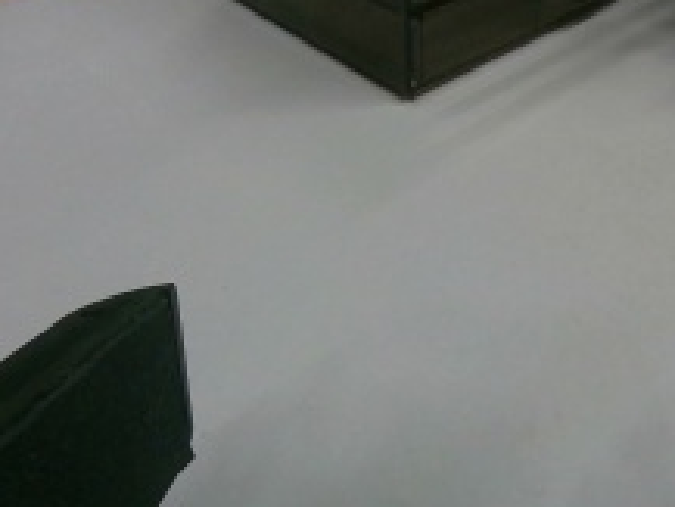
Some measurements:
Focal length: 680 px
Along the camera's viewing axis, the spot at (496, 421) is 6.5in out.
The additional distance from the camera to the spot at (564, 163), beyond the spot at (455, 259), is 1.2in.
The spot at (455, 259) and the spot at (617, 228) sit about 2.2in from each other.
The real-world distance between the spot at (325, 247) and the spot at (564, 163) is approximately 3.7in.
Measured from the camera, the closer of the spot at (471, 141) and the spot at (119, 430) is the spot at (119, 430).
From the viewpoint of this photo, the spot at (617, 228) is 8.4in away.
The spot at (325, 247) has a depth from the camera of 8.6in.
